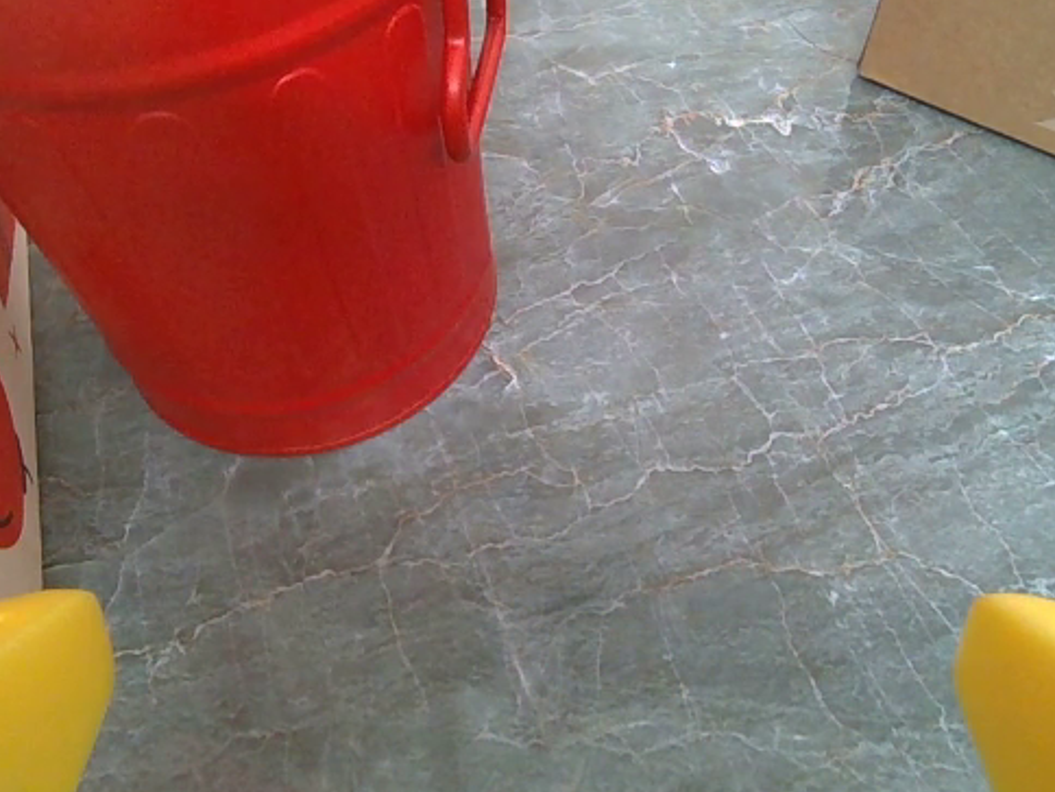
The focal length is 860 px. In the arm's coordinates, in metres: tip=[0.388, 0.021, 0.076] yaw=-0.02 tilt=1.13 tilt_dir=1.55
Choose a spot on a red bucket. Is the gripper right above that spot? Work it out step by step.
Red bucket: pixel (229, 142)
Going straight down, the gripper lands at: (544, 767)
Error right in the image ≈ -0.041 m
Error up in the image ≈ 0.061 m
Image right, in the arm's axes = (cos(yaw), sin(yaw)) = (cos(-0.02), sin(-0.02)) = (1.000, -0.020)
Image up, in the arm's axes = (-sin(yaw), cos(yaw)) = (0.020, 1.000)
Move = error right × image right + error up × image up = -0.041 × (1.000, -0.020) + 0.061 × (0.020, 1.000) = (-0.040, 0.062) m
New position = tip + move = (0.388, 0.021) + (-0.040, 0.062) = (0.348, 0.083) m
Distance to move = √((-0.040)² + 0.062²) = 0.074 m
Lined up (within 0.02 m)? 0.074 ≥ 0.02, so no
